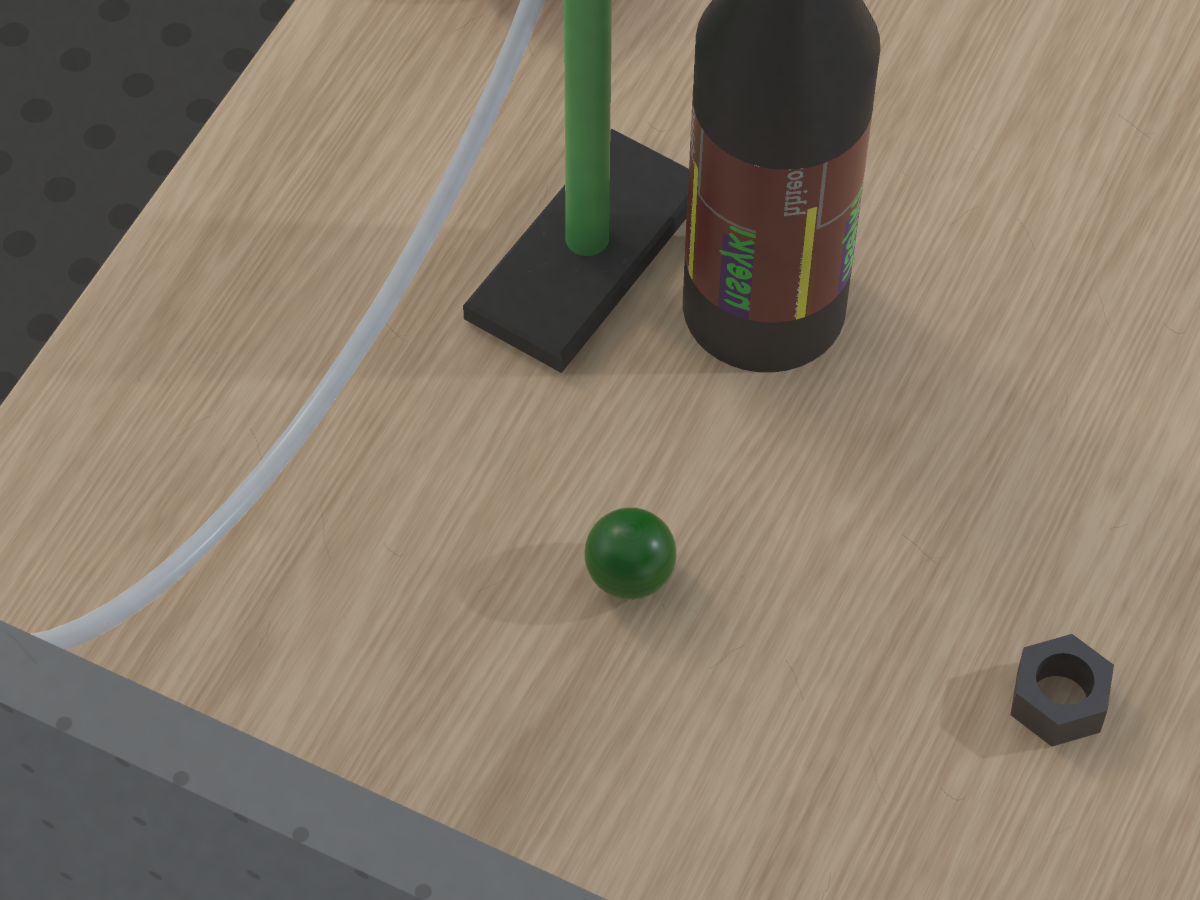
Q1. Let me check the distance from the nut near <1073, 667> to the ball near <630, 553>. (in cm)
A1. 19cm

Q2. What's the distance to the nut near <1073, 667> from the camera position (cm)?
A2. 125cm

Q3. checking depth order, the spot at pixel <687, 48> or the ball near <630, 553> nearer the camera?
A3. the ball near <630, 553>

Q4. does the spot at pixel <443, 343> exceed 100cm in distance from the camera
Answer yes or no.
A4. yes

